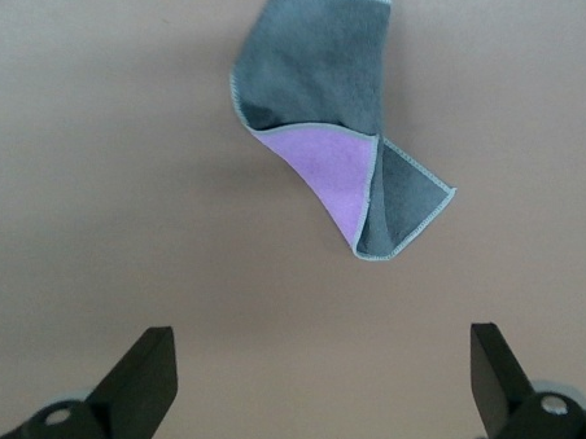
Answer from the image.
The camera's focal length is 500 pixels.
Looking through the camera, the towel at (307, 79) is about 41.4 centimeters away.
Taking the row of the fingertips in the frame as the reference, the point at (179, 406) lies below it.
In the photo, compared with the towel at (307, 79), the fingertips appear lower.
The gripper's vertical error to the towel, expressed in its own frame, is 8.8 centimeters up.
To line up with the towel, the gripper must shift left.
